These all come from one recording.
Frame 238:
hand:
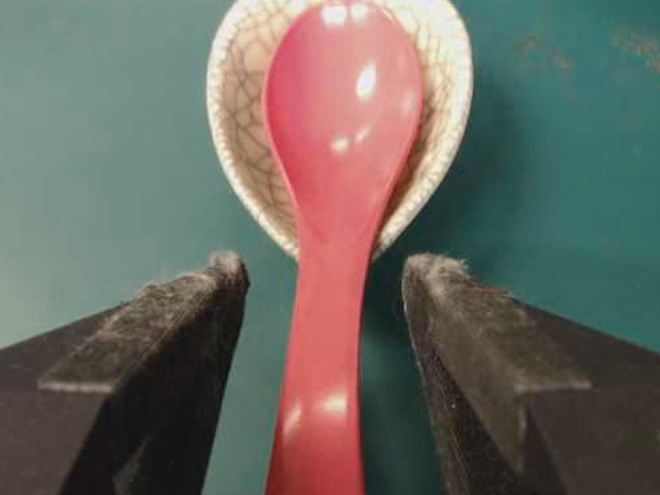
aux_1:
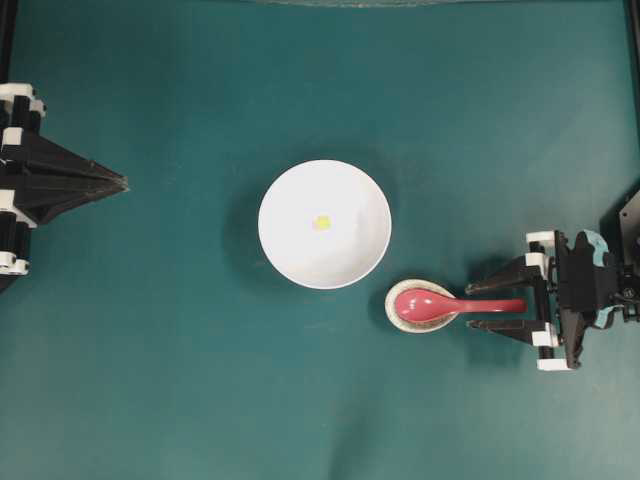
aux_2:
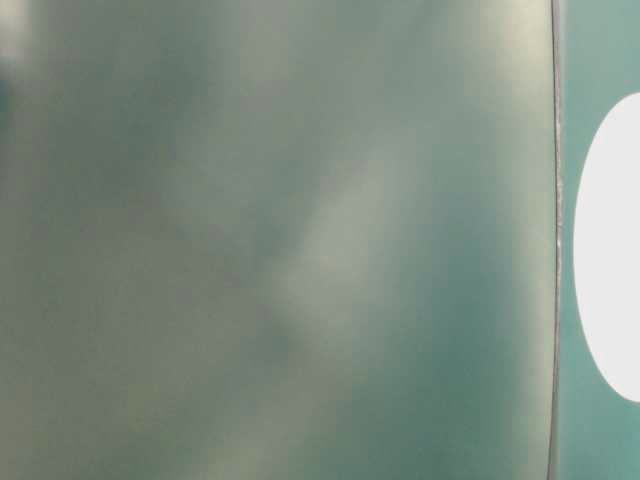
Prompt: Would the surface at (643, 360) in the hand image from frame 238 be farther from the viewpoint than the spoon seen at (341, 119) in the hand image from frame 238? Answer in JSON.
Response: {"estimate": false}

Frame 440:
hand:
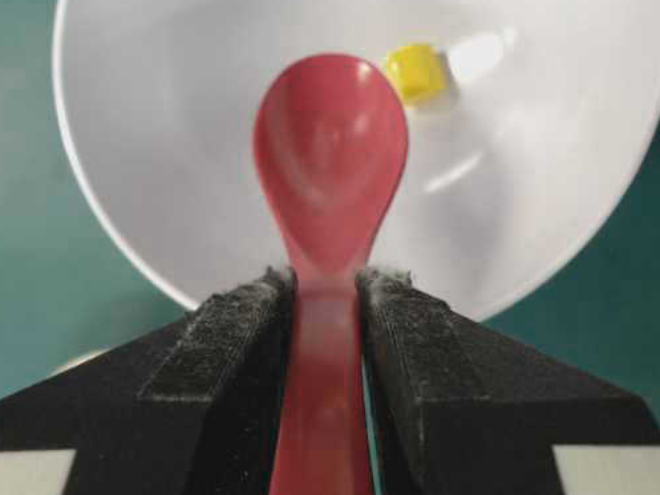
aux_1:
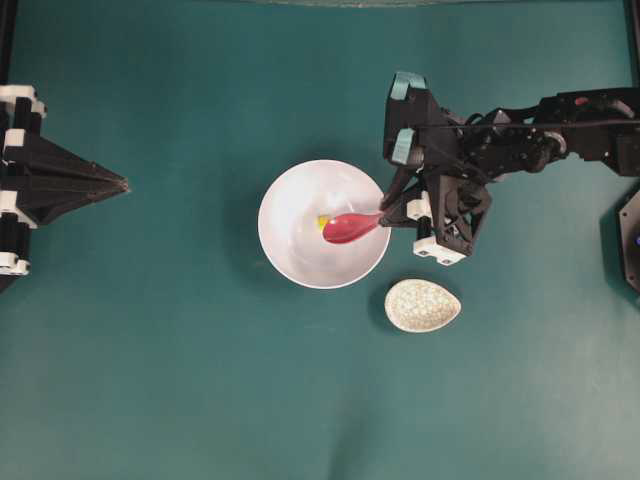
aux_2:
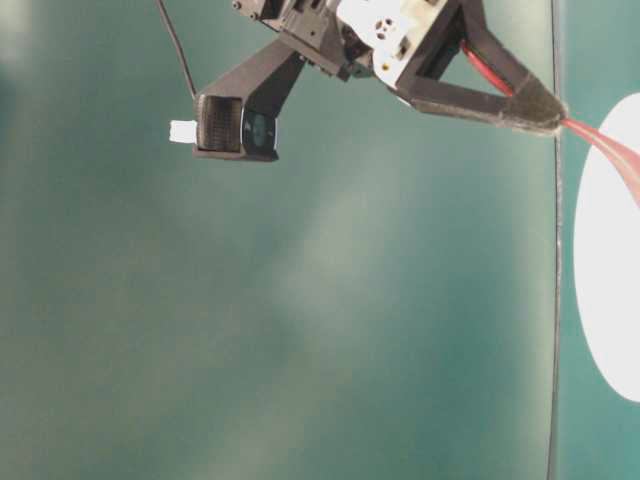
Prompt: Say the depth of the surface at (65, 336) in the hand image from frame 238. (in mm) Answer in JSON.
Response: {"estimate_mm": 107}

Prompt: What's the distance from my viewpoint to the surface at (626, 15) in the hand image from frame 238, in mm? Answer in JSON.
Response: {"estimate_mm": 248}

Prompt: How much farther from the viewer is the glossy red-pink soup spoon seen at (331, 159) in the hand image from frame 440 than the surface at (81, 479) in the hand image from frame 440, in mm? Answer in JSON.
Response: {"estimate_mm": 90}

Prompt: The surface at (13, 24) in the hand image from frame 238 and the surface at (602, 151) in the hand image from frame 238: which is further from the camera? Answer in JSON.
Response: {"estimate": "surface at (13, 24) in the hand image from frame 238"}

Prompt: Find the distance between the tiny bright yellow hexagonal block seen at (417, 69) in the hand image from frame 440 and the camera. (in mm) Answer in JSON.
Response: {"estimate_mm": 233}

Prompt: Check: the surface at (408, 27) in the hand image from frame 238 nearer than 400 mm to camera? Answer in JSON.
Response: {"estimate": true}

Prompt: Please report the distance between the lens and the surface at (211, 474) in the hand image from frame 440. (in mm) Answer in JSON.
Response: {"estimate_mm": 87}

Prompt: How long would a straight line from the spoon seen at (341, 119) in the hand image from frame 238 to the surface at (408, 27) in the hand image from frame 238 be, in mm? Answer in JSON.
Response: {"estimate_mm": 30}

